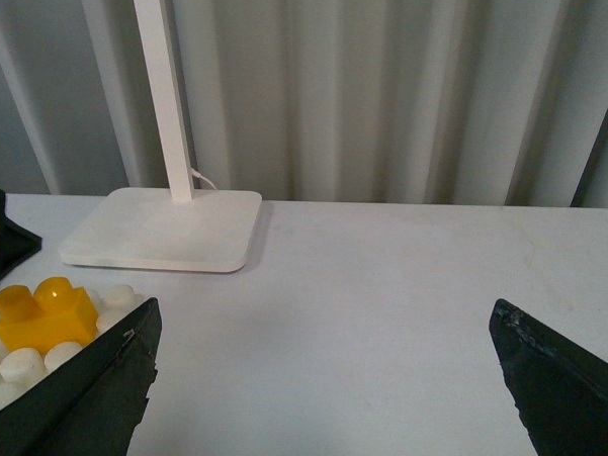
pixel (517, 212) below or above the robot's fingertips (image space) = above
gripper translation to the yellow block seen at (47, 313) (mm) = 181 to the left, 135 down and 139 forward
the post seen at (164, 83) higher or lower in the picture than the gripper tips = higher
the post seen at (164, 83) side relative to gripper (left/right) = left
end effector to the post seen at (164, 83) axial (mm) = 390
